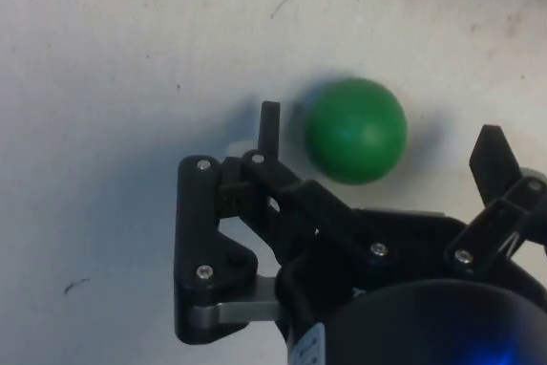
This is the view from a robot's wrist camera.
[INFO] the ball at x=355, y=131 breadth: 4.2 cm.
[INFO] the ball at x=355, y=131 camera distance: 22.5 cm.
